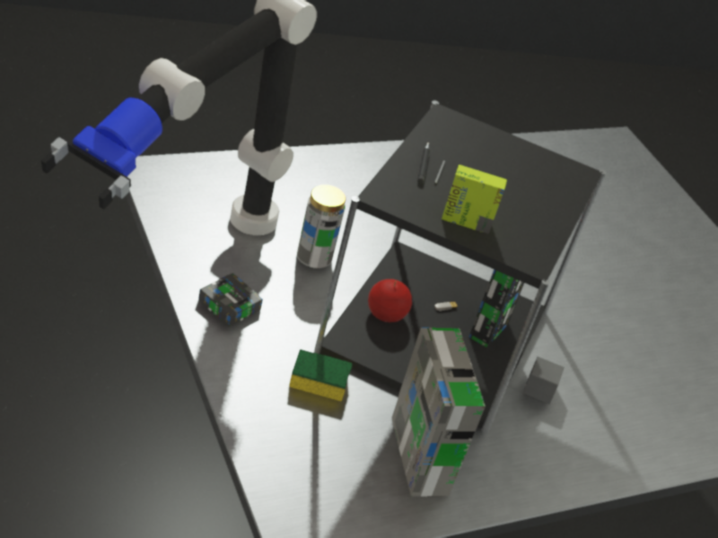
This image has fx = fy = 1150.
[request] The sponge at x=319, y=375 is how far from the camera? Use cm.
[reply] 186 cm
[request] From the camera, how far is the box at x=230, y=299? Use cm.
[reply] 196 cm
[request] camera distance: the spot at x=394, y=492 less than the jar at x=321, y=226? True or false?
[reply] true
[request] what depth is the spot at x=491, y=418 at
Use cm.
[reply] 186 cm
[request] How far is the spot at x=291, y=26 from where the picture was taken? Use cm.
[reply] 185 cm
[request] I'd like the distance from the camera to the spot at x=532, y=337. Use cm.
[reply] 209 cm
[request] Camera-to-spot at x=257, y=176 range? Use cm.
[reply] 208 cm
